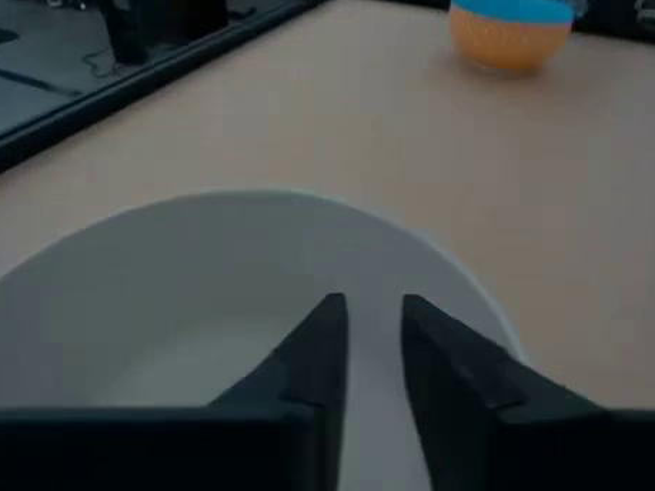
How far forward of the tool tip is the grey-white bowl at pixel x=166, y=320, along the tool axis? ~0.080 m
left/right distance from the fingertips to the grey-white bowl at pixel x=166, y=320 left by 0.086 m
In the wrist-mounted camera's picture, how far above or below the tool's aim does the grey-white bowl at pixel x=166, y=320 appear? down by 0.047 m
